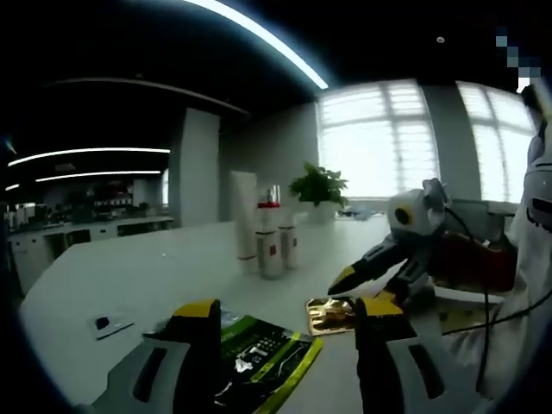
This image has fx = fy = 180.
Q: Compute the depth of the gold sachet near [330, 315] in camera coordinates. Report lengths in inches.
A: ~7.3 in
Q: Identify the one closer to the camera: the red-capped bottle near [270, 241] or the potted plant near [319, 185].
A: the red-capped bottle
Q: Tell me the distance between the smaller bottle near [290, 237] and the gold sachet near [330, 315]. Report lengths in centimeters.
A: ~17.5 cm
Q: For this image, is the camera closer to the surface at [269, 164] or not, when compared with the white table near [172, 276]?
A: no
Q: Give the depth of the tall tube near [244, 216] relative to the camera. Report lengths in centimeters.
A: ~30.6 cm
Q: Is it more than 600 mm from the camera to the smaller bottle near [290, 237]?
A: no
